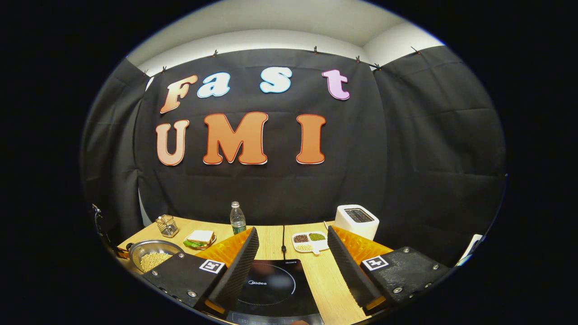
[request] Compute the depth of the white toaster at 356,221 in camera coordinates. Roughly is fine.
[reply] It's 16 inches away.
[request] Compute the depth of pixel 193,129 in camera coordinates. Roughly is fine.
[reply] It's 26 inches away.
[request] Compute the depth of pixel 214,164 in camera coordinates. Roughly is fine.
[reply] It's 27 inches away.
